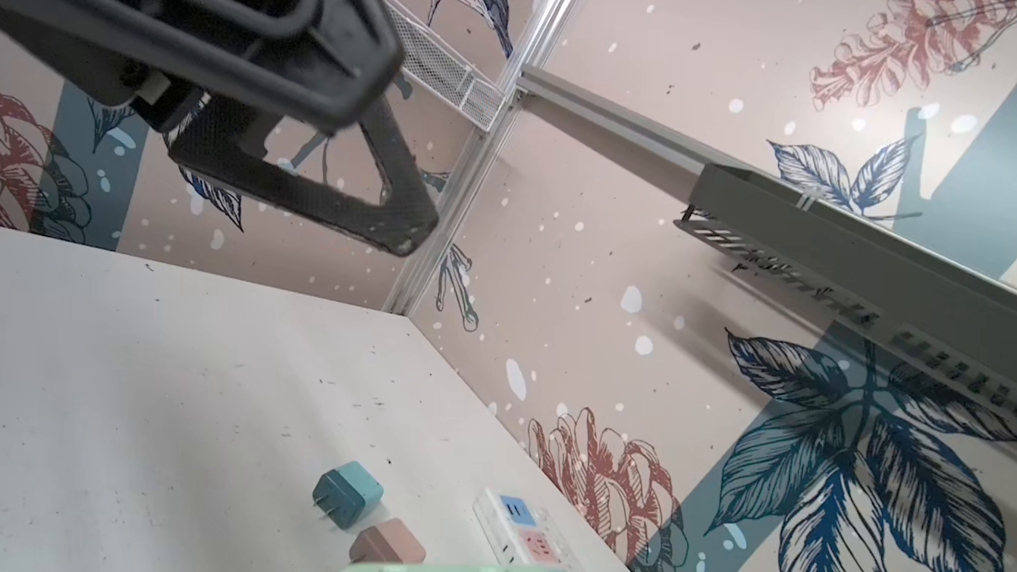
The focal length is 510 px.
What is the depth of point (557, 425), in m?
0.74
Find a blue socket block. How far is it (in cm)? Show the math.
Position in the image: (347, 490)
Opposite edges: (326, 513), (367, 472)
Size in pixels = √((367 - 326)² + (513 - 472)²) = 58 px
True size ≈ 4.6 cm
Distance = focal length · true size / size in pixels = 510 · 4.6 / 58 = 40.4 cm
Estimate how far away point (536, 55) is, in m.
0.81
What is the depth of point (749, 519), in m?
0.58
